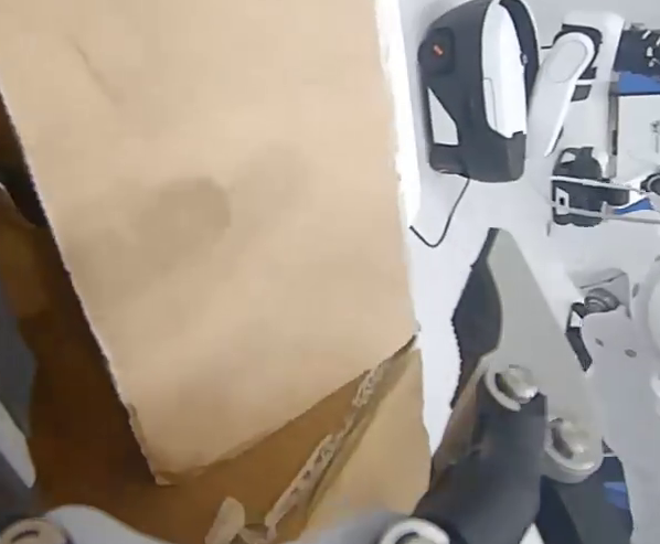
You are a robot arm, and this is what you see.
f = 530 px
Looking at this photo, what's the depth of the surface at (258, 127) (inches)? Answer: Roughly 5.7 inches.
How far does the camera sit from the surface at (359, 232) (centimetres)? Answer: That's 18.7 centimetres.
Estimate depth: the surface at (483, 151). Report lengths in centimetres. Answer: Roughly 210.3 centimetres from the viewpoint.
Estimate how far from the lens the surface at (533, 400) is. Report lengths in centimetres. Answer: The depth is 8.9 centimetres.
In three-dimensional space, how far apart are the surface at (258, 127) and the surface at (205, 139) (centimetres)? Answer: 1.7 centimetres
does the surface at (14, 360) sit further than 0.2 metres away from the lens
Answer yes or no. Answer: no
